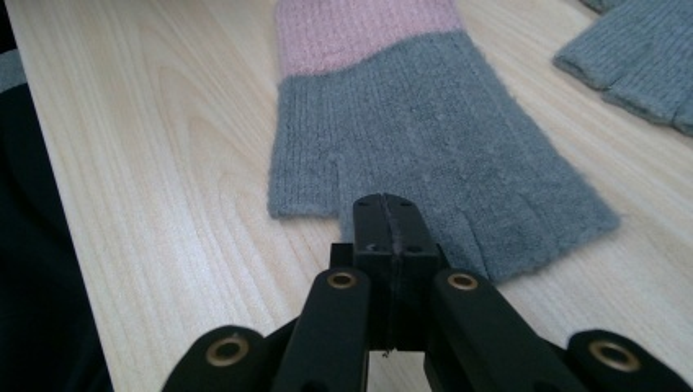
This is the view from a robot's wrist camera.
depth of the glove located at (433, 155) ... 12.8 centimeters.
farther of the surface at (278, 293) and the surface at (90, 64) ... The surface at (90, 64).
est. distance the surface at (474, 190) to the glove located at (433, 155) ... 2.0 centimeters.
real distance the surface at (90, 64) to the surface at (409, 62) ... 17.7 centimeters.
